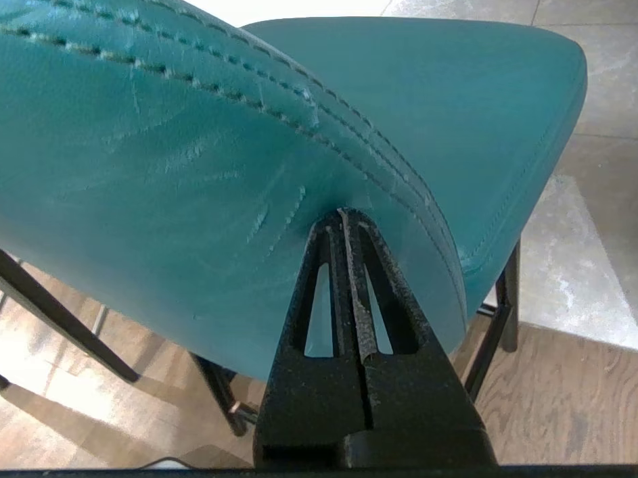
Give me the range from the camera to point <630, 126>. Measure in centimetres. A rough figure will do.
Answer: About 112 cm.
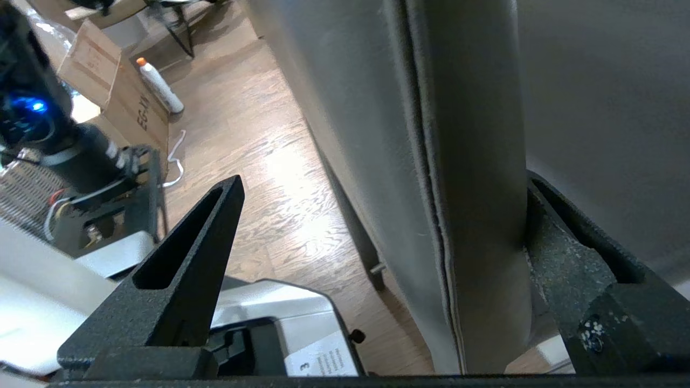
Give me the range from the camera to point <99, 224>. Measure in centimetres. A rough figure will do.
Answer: About 49 cm.
